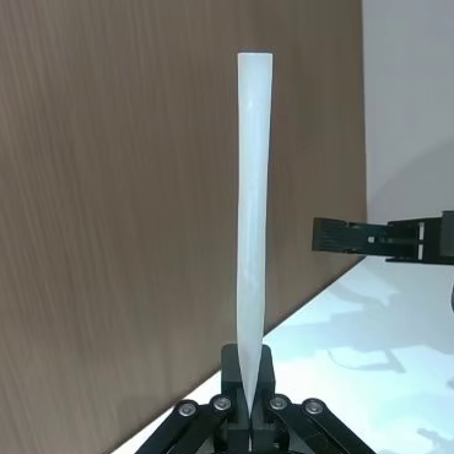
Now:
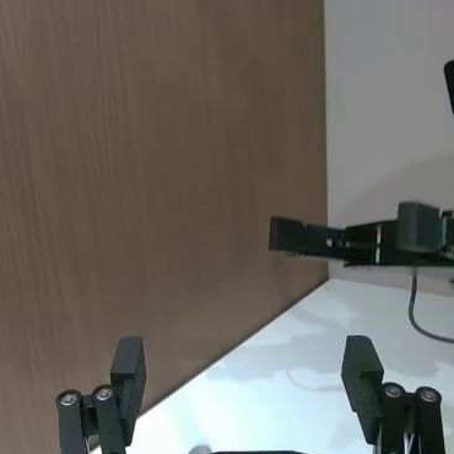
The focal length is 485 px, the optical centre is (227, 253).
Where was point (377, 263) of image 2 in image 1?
[419, 259]
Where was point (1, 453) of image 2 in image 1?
[61, 432]
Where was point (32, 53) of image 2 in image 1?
[73, 52]
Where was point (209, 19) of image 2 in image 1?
[243, 0]
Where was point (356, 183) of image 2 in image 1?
[396, 157]
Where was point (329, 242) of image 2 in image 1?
[371, 239]
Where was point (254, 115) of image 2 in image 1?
[291, 95]
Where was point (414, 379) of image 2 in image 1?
out of view
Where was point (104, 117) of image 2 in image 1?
[144, 109]
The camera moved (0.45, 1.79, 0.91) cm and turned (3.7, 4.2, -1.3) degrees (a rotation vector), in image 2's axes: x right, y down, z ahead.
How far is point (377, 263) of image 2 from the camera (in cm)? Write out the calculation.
Same point in image 1: (419, 259)
Lens distortion: small
With the camera's turn undone = (419, 259) rotated by (-3.7, -4.2, 1.3) degrees = (379, 294)
Shift in y = 294 - 263 = 31 px
Pixels from centre = 294 - 253 = 41 px
Depth = (focal length × move down - pixels from centre × move ahead) / shift = (485 × 1.79 - 41 × 0.91) / 31 = (868.15 - 37.31) / 31 = 830.84 / 31 = 26.8 cm
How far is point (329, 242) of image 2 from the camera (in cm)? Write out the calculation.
Same point in image 1: (371, 239)
Lens distortion: small
With the camera's turn undone = (371, 239) rotated by (-3.7, -4.2, 1.3) degrees = (333, 273)
Shift in y = 273 - 242 = 31 px
Pixels from centre = 273 - 253 = 20 px
Depth = (focal length × move down - pixels from centre × move ahead) / shift = (485 × 1.79 - 20 × 0.91) / 31 = (868.15 - 18.2) / 31 = 849.95 / 31 = 27.4 cm
